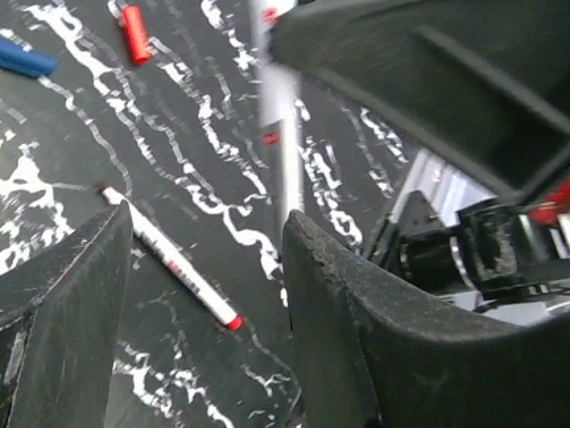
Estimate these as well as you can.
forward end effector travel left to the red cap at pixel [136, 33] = 23.4 cm.
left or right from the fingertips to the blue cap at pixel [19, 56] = Left.
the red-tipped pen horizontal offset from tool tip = Left: 2.3 cm.
